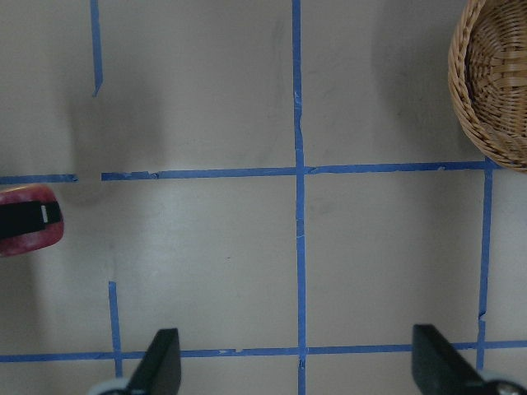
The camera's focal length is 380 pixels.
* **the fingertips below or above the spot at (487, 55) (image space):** below
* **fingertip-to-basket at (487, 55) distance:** 44.1 centimetres
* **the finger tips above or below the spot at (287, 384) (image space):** above
